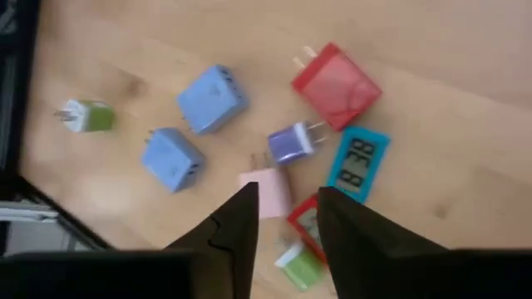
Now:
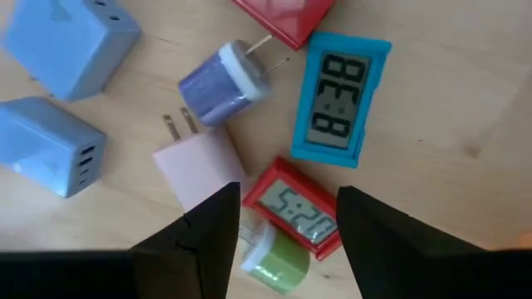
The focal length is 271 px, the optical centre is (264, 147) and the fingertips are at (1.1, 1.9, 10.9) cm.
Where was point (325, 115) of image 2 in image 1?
[348, 172]
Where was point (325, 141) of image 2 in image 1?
[346, 187]
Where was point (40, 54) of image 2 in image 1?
[195, 107]
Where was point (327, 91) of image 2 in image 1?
[352, 157]
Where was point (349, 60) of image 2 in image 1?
[366, 142]
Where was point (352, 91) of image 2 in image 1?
[366, 160]
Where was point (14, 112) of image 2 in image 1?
[164, 134]
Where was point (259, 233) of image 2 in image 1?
[293, 243]
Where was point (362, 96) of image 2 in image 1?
[371, 164]
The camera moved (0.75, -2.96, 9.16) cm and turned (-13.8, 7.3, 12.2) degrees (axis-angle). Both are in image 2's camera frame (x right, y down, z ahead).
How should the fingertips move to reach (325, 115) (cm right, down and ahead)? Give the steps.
Match in image 1: (348, 172)
Lens distortion: small
With the camera's turn undone = (348, 172) rotated by (13.8, -7.3, -12.2) degrees = (309, 93)
Parallax in y = 93 − 115 = -22 px
Pixels from centre = 93 − 147 = -54 px
Depth = (focal length × move down − pixels from centre × move ahead) ÷ parallax = (271 × (-2.96) − (-54) × 9.16) ÷ (-22) = (-802.16 − (-494.64)) ÷ (-22) = -307.52 ÷ (-22) = 14.0 cm
Right of the camera = (x − centre x) × depth ÷ focal length = (325 − 264) × 14.0 ÷ 271 = 3.2 cm
Down from the camera = (y − centre y) × depth ÷ focal length = (115 − 147) × 14.0 ÷ 271 = -1.7 cm
Offset = (right, down, depth) − fingertips = (3.2, -1.7, 14.0) − (1.1, 1.9, 10.9) = (2.1, -3.6, 3.1) cm
Would closing now pinch that exact spot? no
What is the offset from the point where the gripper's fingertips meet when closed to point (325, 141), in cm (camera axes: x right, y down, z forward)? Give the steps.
Match in image 1: (346, 187)
Lens distortion: small
With the camera's turn undone = (346, 187) rotated by (13.8, -7.3, -12.2) degrees = (309, 107)
Parallax in y = 107 − 141 = -34 px
Pixels from centre = 107 − 147 = -40 px
Depth = (focal length × move down − pixels from centre × move ahead) ÷ parallax = (271 × (-2.96) − (-40) × 9.16) ÷ (-34) = (-802.16 − (-366.4)) ÷ (-34) = -435.76 ÷ (-34) = 12.8 cm
Right of the camera = (x − centre x) × depth ÷ focal length = (325 − 264) × 12.8 ÷ 271 = 2.9 cm
Down from the camera = (y − centre y) × depth ÷ focal length = (141 − 147) × 12.8 ÷ 271 = -0.3 cm
Offset = (right, down, depth) − fingertips = (2.9, -0.3, 12.8) − (1.1, 1.9, 10.9) = (1.8, -2.2, 1.9) cm
Would closing now pinch that exact spot? no
